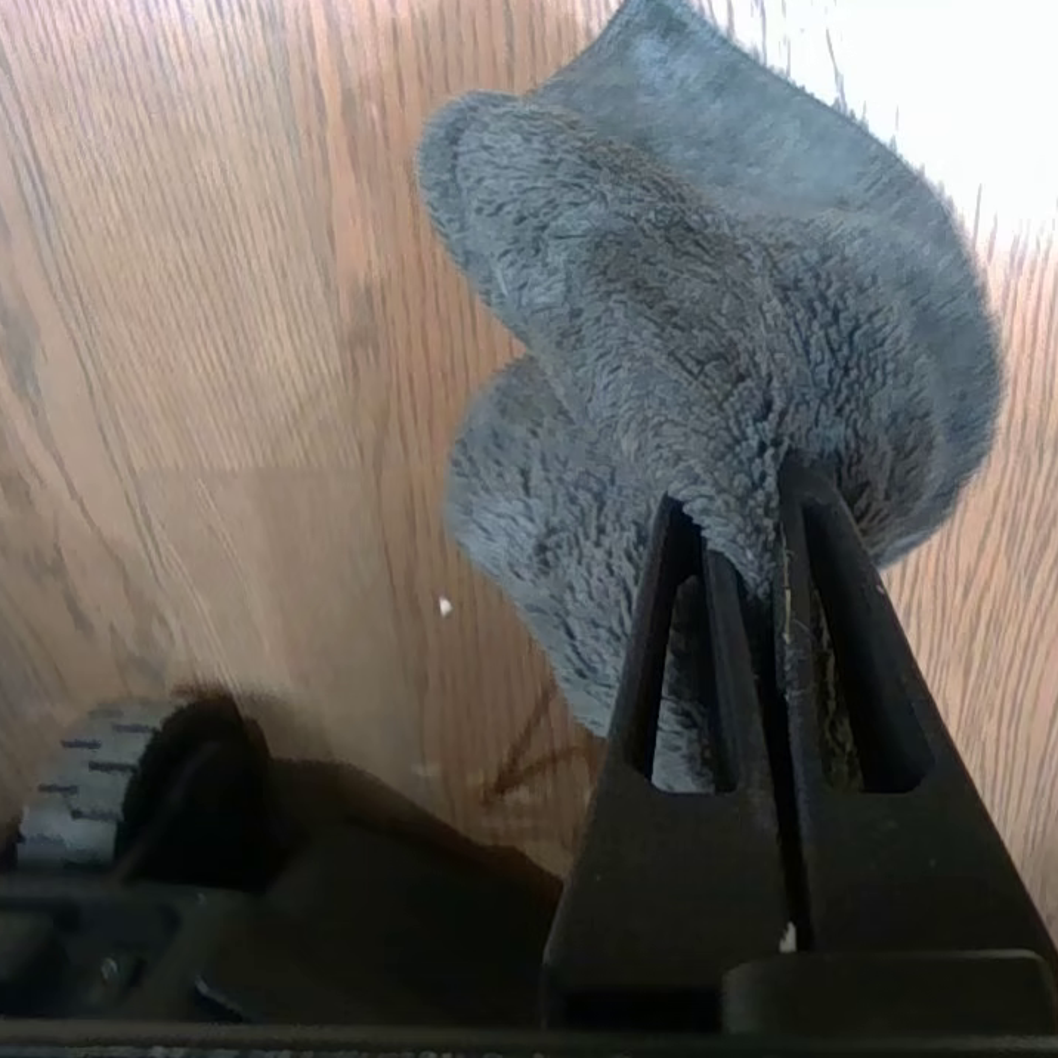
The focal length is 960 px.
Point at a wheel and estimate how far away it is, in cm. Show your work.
Location: (132, 742)
Edge pixels: (71, 730), (154, 816)
Size in the image = sqrt((154 - 71)^2 + (816 - 730)^2) = 120 px
Physical size: about 6.2 cm
Depth = focal length * physical size / size in the image = 960 * 6.2 / 120 = 49.6 cm
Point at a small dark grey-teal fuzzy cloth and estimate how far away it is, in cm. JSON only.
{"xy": [710, 250], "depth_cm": 15.2}
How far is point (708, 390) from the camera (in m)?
0.139
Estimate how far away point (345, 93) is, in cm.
42.3
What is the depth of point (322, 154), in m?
0.434
